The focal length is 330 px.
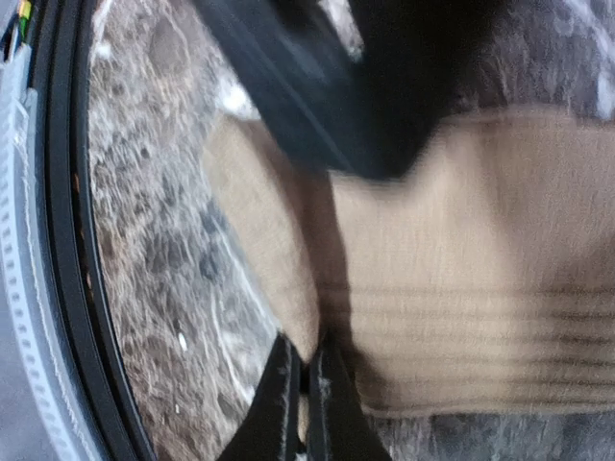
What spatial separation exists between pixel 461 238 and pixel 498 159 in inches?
0.89

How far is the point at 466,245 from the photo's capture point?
0.075m

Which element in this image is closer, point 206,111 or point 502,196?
point 502,196

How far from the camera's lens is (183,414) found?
11.9 cm

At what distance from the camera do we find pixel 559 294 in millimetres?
67

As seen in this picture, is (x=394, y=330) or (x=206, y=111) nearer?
(x=394, y=330)

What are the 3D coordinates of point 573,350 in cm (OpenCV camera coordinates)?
(7.6, 3.3, 6.5)

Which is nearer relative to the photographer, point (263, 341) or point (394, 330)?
point (394, 330)

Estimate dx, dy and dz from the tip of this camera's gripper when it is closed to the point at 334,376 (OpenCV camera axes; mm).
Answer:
(6, -2, -22)

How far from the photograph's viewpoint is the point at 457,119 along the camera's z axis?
3.07 inches

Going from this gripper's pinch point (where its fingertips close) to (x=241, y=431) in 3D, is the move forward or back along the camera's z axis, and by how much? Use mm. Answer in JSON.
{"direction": "back", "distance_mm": 36}

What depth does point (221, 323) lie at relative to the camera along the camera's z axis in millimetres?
110

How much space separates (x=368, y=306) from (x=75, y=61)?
7.51 inches

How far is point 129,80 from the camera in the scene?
0.401 feet

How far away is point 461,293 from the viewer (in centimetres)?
7.6

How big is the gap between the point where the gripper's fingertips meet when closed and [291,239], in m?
0.028

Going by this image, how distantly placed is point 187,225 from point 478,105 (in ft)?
0.336

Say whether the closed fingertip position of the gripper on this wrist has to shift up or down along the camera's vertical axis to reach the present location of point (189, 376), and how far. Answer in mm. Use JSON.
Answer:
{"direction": "down", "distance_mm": 27}

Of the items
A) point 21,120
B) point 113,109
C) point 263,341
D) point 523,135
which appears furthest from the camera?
point 21,120

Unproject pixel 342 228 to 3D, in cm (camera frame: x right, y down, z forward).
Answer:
(1.2, -0.1, 8.8)

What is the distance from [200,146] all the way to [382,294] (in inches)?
3.07

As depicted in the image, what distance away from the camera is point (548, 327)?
6.8 centimetres

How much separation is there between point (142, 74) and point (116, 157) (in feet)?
0.124

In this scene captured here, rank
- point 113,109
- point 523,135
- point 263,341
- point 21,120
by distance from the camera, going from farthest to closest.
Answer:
point 21,120
point 113,109
point 263,341
point 523,135

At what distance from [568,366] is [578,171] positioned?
5.4 centimetres

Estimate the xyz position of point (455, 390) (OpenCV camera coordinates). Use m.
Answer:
(0.044, 0.045, 0.078)

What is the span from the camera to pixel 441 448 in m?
0.086
